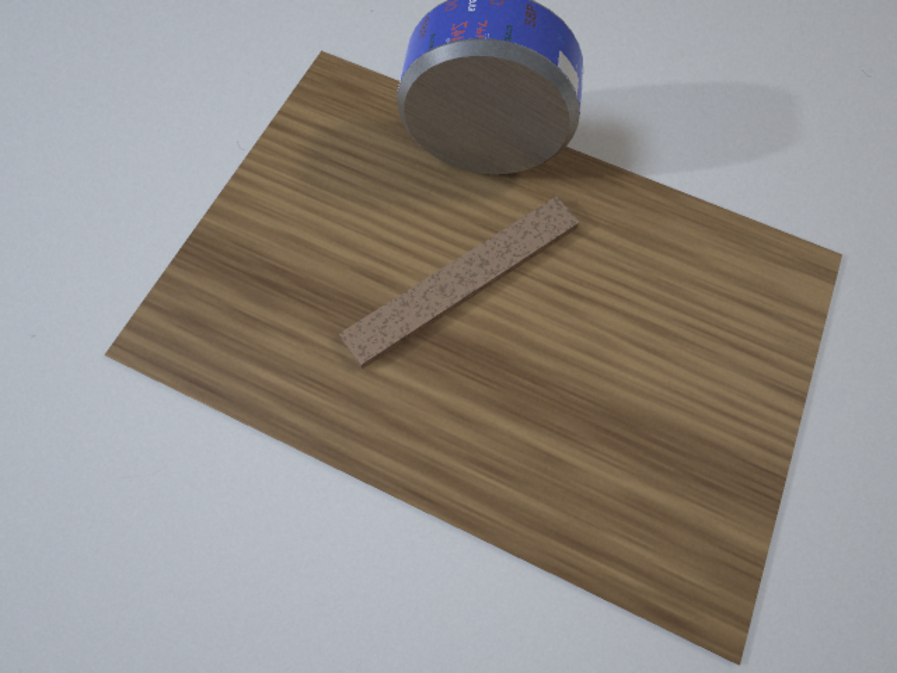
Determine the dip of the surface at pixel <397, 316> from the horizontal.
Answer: 0 degrees
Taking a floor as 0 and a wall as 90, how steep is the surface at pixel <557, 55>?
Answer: 37 degrees
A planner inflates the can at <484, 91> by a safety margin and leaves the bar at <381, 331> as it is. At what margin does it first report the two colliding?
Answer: 1.8 centimetres
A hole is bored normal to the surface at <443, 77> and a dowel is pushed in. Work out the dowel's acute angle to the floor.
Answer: 0 degrees
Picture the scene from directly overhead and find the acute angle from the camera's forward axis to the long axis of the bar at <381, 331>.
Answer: 50 degrees
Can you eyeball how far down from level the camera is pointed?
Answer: 70 degrees
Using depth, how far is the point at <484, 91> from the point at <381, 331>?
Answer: 11.5 centimetres
